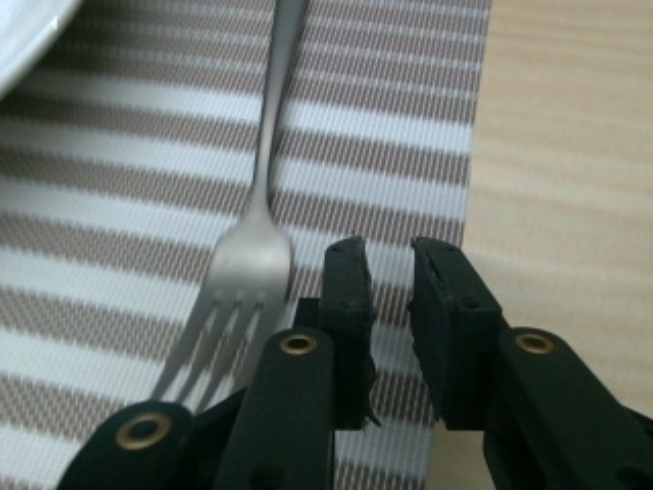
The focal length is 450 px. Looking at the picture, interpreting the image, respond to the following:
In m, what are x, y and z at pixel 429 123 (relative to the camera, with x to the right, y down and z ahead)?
(0.033, -0.039, 0.141)

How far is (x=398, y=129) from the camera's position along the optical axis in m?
0.142

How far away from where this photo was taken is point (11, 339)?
12.9 cm

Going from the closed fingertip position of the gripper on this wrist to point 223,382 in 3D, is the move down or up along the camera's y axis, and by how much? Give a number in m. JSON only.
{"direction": "down", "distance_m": 0.029}

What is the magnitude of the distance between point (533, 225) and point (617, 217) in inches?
0.95

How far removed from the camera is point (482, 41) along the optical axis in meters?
0.152

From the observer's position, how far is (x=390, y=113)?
0.474ft

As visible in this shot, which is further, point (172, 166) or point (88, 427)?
point (172, 166)

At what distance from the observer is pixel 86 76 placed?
0.540 ft

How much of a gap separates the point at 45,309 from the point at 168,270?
36 mm

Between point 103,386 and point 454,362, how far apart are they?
0.095 meters

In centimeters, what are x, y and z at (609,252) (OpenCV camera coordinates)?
(7.9, 0.2, 11.9)

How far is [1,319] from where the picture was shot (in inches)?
5.17

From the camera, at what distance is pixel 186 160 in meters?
0.146

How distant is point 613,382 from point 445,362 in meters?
0.063

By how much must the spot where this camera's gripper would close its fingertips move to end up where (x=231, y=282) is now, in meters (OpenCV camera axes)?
(-0.041, 0.004, 0.015)

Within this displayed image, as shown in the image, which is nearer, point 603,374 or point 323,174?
point 603,374

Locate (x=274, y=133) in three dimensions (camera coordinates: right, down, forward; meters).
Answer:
(-0.017, -0.036, 0.145)

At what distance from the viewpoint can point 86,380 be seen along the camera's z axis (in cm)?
12.2

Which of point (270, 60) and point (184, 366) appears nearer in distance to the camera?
point (184, 366)

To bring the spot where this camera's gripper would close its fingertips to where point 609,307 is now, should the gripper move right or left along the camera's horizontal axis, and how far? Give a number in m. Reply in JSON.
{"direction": "right", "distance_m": 0.060}

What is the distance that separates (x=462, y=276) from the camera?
7.9 centimetres

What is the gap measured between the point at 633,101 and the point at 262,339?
138 millimetres

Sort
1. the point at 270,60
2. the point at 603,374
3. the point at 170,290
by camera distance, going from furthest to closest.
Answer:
1. the point at 270,60
2. the point at 170,290
3. the point at 603,374

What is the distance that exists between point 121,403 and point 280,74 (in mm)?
112

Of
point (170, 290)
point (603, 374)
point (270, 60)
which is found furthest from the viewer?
point (270, 60)

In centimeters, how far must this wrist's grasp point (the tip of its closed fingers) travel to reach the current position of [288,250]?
3.2
